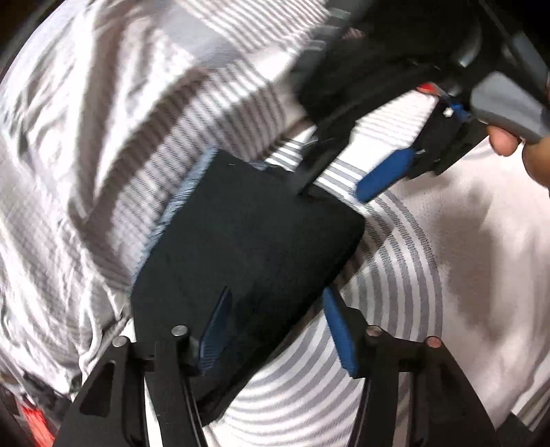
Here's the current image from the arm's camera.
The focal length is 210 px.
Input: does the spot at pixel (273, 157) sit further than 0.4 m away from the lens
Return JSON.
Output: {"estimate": false}
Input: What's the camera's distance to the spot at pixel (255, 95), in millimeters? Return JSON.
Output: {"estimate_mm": 231}
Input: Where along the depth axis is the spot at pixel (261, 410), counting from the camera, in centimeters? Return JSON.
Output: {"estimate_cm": 15.6}
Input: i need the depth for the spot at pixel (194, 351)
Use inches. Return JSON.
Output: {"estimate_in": 2.7}
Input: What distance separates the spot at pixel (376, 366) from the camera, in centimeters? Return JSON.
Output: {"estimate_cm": 5.4}
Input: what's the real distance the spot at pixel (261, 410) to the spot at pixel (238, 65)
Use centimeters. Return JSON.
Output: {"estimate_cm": 39.8}
